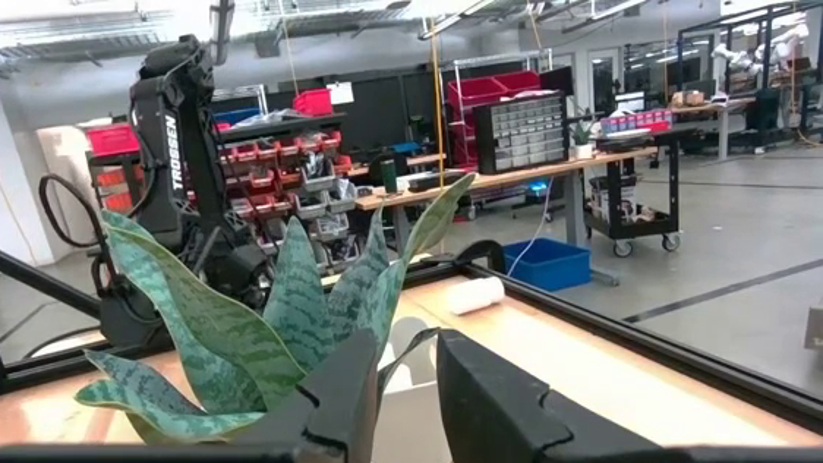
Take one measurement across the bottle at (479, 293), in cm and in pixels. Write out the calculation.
Actual size: about 8.2 cm
Endpoints: (447, 303), (503, 286)
Size in pixels = sqrt((503 - 447)^2 + (303 - 286)^2) = 59 px
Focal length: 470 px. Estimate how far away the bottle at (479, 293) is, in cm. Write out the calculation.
Distance from the camera = focal length * actual size / size in pixels = 470 * 8.2 / 59 = 65.3 cm
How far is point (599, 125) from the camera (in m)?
3.080
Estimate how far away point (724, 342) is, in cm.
198.9
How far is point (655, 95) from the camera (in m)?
4.837
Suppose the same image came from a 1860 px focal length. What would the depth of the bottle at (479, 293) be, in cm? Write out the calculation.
Distance from the camera = focal length * actual size / size in pixels = 1860 * 8.2 / 59 = 258.5 cm
